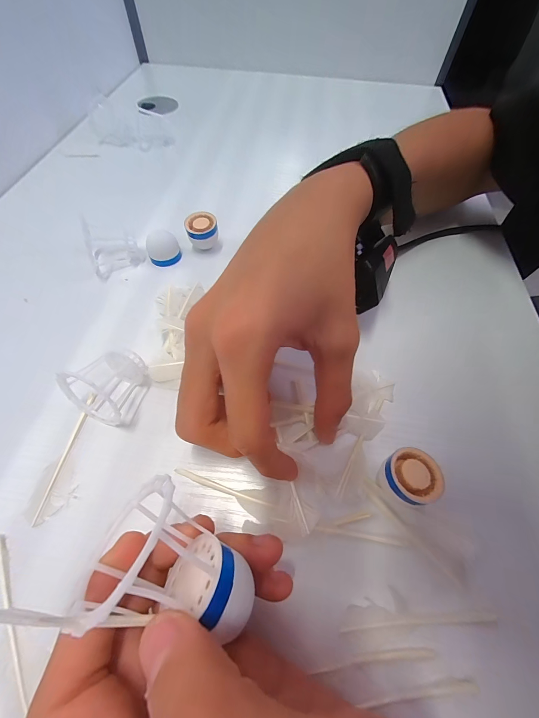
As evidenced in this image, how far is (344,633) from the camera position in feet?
0.412

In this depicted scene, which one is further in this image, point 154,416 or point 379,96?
point 379,96

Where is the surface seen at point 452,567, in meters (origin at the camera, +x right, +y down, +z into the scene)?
(0.089, 0.101, 0.137)

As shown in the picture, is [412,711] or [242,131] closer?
[412,711]

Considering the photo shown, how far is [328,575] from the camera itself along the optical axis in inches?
5.38

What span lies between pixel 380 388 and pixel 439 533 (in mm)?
82

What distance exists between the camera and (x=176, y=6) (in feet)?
1.592

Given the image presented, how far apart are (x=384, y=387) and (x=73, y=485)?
0.191 metres

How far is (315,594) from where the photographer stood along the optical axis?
133 mm

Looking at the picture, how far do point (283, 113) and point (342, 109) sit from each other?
0.114 m

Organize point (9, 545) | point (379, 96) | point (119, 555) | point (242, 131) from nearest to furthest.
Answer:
point (119, 555) < point (9, 545) < point (379, 96) < point (242, 131)

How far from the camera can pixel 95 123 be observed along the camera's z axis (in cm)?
33.0

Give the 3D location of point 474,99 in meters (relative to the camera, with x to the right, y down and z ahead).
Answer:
(0.508, -0.646, 0.703)

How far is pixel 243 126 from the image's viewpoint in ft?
1.980

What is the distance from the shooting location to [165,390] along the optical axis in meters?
0.184

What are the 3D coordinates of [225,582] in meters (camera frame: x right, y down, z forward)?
(-0.013, 0.069, 0.087)

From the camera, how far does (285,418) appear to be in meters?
0.171

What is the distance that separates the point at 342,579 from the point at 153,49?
2.937ft

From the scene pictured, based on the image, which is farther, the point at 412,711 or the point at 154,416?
the point at 154,416

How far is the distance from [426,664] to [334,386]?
0.406 feet

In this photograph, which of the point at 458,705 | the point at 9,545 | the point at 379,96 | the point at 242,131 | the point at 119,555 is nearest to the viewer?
the point at 119,555

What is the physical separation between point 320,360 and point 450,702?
14.9cm

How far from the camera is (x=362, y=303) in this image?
182 millimetres
